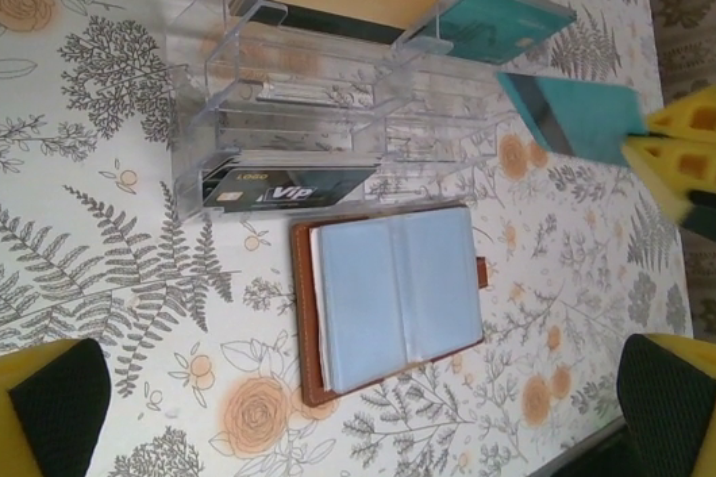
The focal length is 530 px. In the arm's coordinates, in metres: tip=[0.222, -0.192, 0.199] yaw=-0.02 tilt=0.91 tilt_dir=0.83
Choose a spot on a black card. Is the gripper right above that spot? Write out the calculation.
Black card: at (287, 188)
Where the gripper would land: (93, 305)
Gap right in the picture ≈ 0.079 m
Gap up in the picture ≈ 0.056 m
Picture right, in the arm's axes = (cos(yaw), sin(yaw)) = (cos(-0.02), sin(-0.02)) = (1.000, -0.020)
Picture up, in the arm's axes = (-sin(yaw), cos(yaw)) = (0.020, 1.000)
Move = gap right × picture right + gap up × picture up = 0.079 × (1.000, -0.020) + 0.056 × (0.020, 1.000) = (0.080, 0.054) m
Goal = tip + move = (0.222, -0.192) + (0.080, 0.054) = (0.302, -0.138) m
Length of the move = √(0.080² + 0.054²) = 0.097 m
Lined up (within 0.02 m)? 0.097 ≥ 0.02, so no
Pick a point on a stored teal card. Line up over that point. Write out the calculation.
Stored teal card: at (503, 26)
Where the gripper would land: (93, 305)
Gap right in the picture ≈ 0.169 m
Gap up in the picture ≈ 0.142 m
Picture right, in the arm's axes = (cos(yaw), sin(yaw)) = (cos(-0.02), sin(-0.02)) = (1.000, -0.020)
Picture up, in the arm's axes = (-sin(yaw), cos(yaw)) = (0.020, 1.000)
Move = gap right × picture right + gap up × picture up = 0.169 × (1.000, -0.020) + 0.142 × (0.020, 1.000) = (0.172, 0.139) m
Goal = tip + move = (0.222, -0.192) + (0.172, 0.139) = (0.394, -0.053) m
Length of the move = √(0.172² + 0.139²) = 0.221 m
Lined up before moving (within 0.02 m)? 0.221 ≥ 0.02, so no
